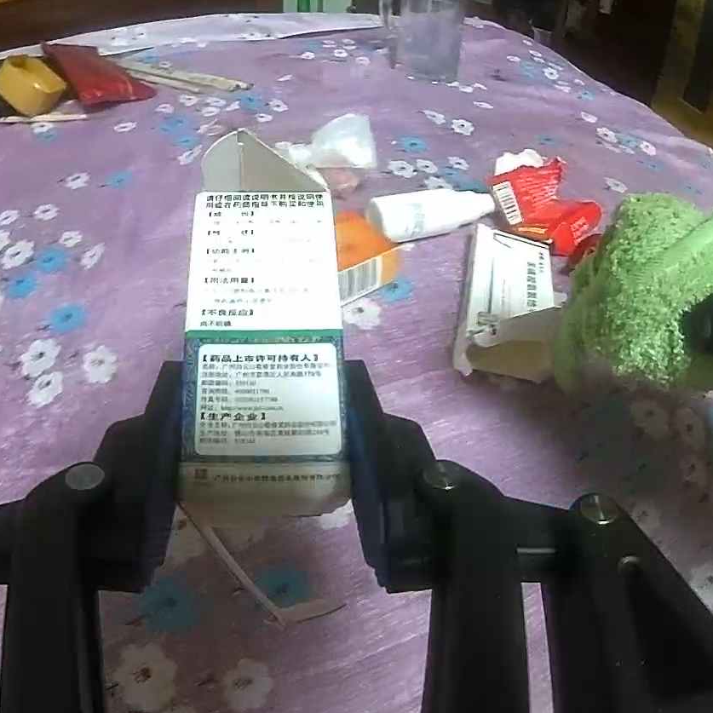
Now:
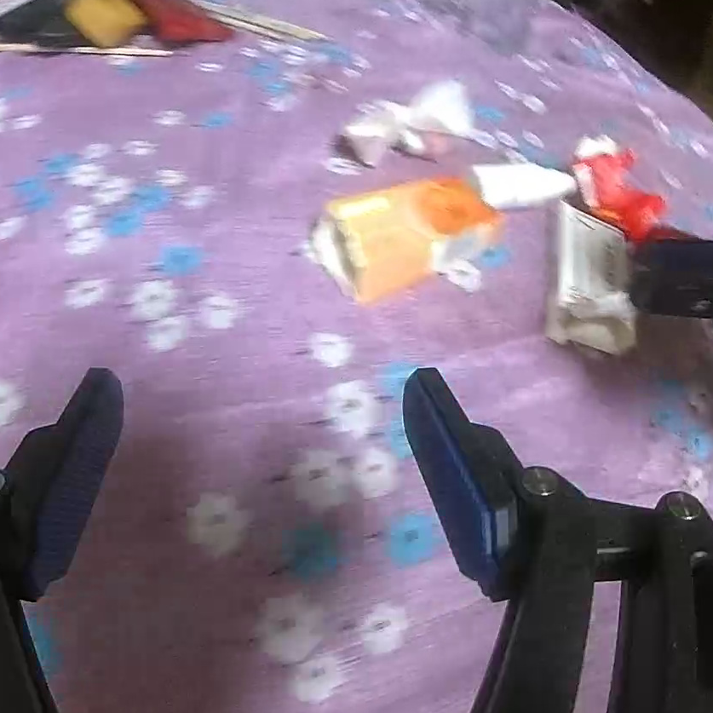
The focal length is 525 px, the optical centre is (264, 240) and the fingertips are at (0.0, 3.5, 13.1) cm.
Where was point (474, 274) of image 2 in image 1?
[373, 311]
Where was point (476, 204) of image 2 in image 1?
[373, 237]
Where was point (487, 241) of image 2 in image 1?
[388, 275]
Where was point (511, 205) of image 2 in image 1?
[413, 234]
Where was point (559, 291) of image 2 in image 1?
[467, 319]
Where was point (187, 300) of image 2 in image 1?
[68, 356]
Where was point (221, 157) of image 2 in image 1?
[121, 215]
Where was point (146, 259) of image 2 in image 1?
[36, 319]
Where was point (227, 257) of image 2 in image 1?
[111, 313]
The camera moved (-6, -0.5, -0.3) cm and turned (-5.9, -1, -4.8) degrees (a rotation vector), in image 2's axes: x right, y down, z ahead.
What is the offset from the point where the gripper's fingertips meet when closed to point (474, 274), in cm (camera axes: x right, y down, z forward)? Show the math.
Same point in image 1: (373, 311)
Lens distortion: too large to triangulate
Depth ≈ 28.6 cm
Right of the camera ≈ 12.2 cm
Down from the camera ≈ 2.0 cm
From the fingertips = (right, down, depth) − fingertips = (12.2, 2.0, 28.6) − (0.0, 3.5, 13.1) = (12.2, -1.5, 15.5) cm
Would the fingertips close on that exact spot? no
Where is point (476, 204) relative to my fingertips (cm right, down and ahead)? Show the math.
Same point in image 1: (373, 237)
Lens distortion: too large to triangulate
Depth ≈ 29.8 cm
Right of the camera ≈ 12.8 cm
Down from the camera ≈ -2.2 cm
From the fingertips = (right, down, depth) − fingertips = (12.8, -2.2, 29.8) − (0.0, 3.5, 13.1) = (12.8, -5.7, 16.7) cm
Would the fingertips close on that exact spot? no
